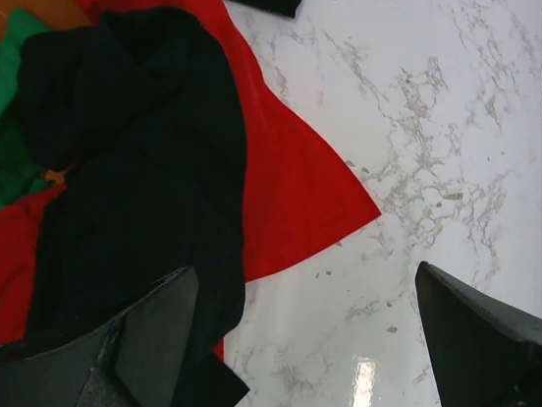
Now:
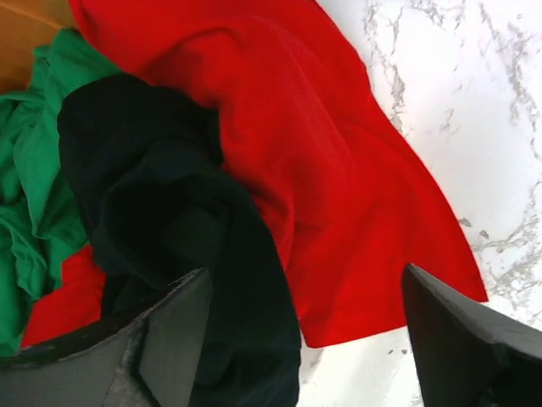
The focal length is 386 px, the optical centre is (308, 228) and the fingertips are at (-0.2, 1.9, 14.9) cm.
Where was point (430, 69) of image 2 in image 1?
[301, 68]
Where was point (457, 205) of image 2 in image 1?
[341, 153]
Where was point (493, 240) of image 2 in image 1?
[372, 173]
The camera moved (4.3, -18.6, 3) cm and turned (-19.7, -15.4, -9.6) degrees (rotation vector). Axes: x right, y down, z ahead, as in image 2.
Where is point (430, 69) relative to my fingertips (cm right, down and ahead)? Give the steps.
In image 1: (301, 68)
Lens distortion: small
Without the rotation = (301, 68) rotated by (19.7, 15.4, 9.6) degrees = (469, -125)
Disparity in y = -125 - 69 = -194 px
Pixels from centre = -125 - 228 = -353 px
Depth = (focal length · move down - pixels from centre · move ahead) / disparity = (386 · (-18.6) - (-353) · 3) / (-194) = (-7179.6 - (-1059)) / (-194) = -6120.6 / (-194) = 31.5 cm
Right of the camera = (x - centre x) · depth / focal length = (430 - 308) · 31.5 / 386 = 10.0 cm
Down from the camera = (y - centre y) · depth / focal length = (69 - 228) · 31.5 / 386 = -13.0 cm
Offset = (right, down, depth) - fingertips = (10.0, -13.0, 31.5) - (-0.2, 1.9, 14.9) = (10.2, -14.9, 16.6) cm
Between the fingers? no
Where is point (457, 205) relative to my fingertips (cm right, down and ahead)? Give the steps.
In image 1: (341, 153)
Lens distortion: small
Without the rotation = (341, 153) rotated by (19.7, 15.4, 9.6) degrees = (493, 5)
Disparity in y = 5 - 205 = -200 px
Pixels from centre = 5 - 228 = -223 px
Depth = (focal length · move down - pixels from centre · move ahead) / disparity = (386 · (-18.6) - (-223) · 3) / (-200) = (-7179.6 - (-669)) / (-200) = -6510.6 / (-200) = 32.6 cm
Right of the camera = (x - centre x) · depth / focal length = (457 - 308) · 32.6 / 386 = 12.6 cm
Down from the camera = (y - centre y) · depth / focal length = (205 - 228) · 32.6 / 386 = -1.9 cm
Offset = (right, down, depth) - fingertips = (12.6, -1.9, 32.6) - (-0.2, 1.9, 14.9) = (12.8, -3.8, 17.7) cm
Between the fingers? no
